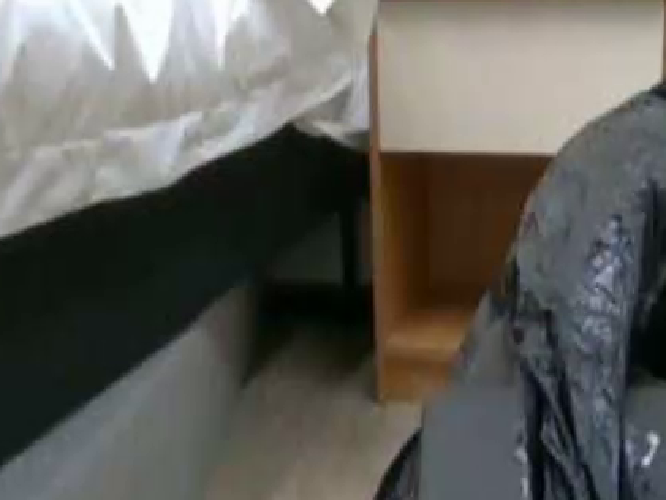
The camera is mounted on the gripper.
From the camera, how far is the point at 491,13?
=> Around 96.5 cm
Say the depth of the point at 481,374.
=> Around 12.2 cm
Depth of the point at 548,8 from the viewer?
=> Around 94.1 cm
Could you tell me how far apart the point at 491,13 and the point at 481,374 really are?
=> Around 89.2 cm
